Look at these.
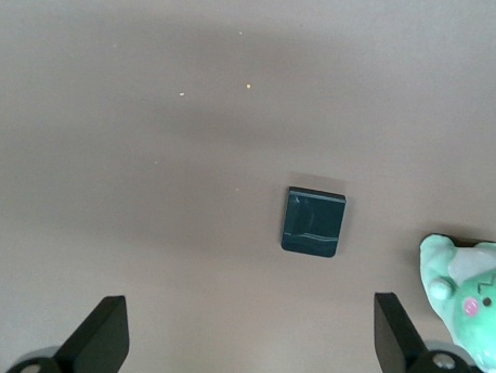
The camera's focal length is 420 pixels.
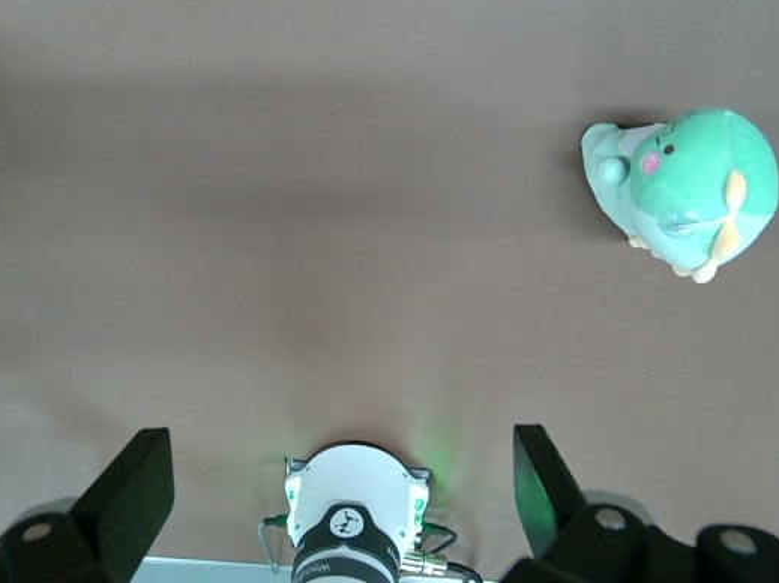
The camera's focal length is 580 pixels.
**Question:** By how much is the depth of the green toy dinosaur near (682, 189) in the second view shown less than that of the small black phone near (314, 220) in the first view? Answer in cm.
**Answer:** 10.7 cm

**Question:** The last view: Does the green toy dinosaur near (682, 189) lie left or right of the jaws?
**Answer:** right

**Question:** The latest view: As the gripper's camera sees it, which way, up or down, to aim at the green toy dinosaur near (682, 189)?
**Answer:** up

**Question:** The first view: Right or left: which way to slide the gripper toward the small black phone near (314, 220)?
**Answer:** right

